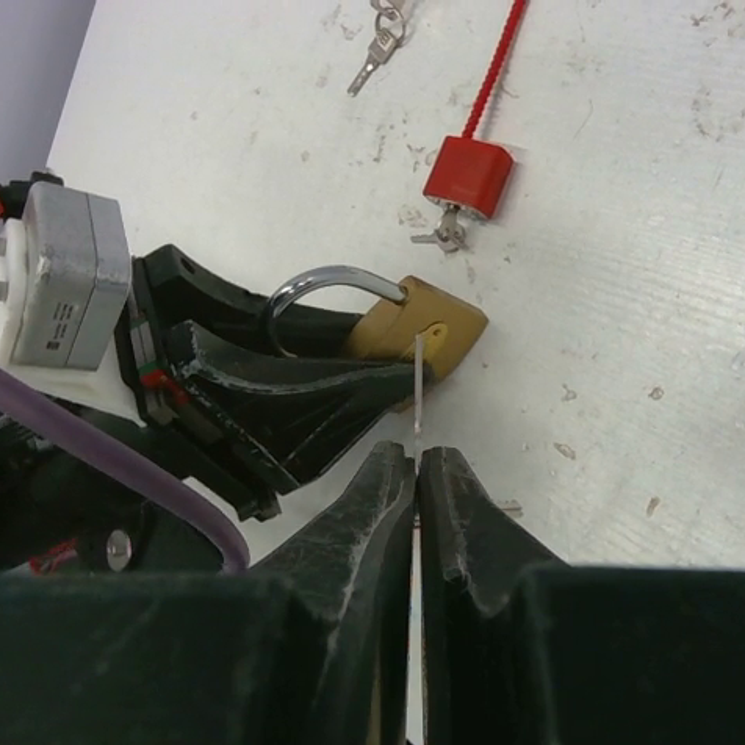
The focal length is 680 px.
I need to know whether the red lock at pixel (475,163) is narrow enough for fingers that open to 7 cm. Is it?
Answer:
Yes.
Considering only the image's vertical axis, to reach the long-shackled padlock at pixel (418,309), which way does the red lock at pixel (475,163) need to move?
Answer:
Down.
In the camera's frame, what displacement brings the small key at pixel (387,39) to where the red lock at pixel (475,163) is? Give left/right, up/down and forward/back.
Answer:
Right 4 cm, then down 9 cm, then back 7 cm.
